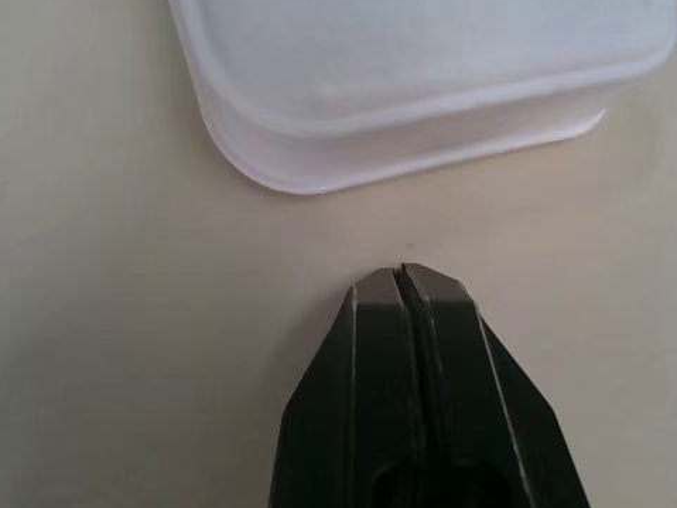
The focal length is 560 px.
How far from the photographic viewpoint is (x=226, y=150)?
0.102m

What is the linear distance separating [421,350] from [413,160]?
0.151 feet

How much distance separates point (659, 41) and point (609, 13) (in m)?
0.010

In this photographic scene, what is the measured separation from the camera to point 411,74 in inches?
3.50

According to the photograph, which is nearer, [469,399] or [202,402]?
[469,399]

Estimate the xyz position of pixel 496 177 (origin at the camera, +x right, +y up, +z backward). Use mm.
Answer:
(32, 15, -111)

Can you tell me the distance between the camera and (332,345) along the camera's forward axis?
70mm

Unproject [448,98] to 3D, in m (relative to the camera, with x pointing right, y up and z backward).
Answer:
(0.018, 0.025, -0.089)

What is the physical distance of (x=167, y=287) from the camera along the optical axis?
0.096 metres

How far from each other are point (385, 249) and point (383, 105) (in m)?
0.026

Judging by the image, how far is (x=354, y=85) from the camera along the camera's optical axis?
87 millimetres

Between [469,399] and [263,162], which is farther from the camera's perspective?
[263,162]

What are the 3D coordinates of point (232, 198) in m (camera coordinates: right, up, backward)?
(-0.019, 0.010, -0.103)

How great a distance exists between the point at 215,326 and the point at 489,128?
0.061 m

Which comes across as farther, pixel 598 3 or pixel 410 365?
pixel 598 3

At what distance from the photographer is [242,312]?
96 millimetres

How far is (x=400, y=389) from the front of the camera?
0.202ft

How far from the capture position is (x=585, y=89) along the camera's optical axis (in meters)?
0.098

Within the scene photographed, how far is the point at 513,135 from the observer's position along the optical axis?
0.109m

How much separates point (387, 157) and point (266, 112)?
26 millimetres

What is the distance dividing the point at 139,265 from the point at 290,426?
0.048 m
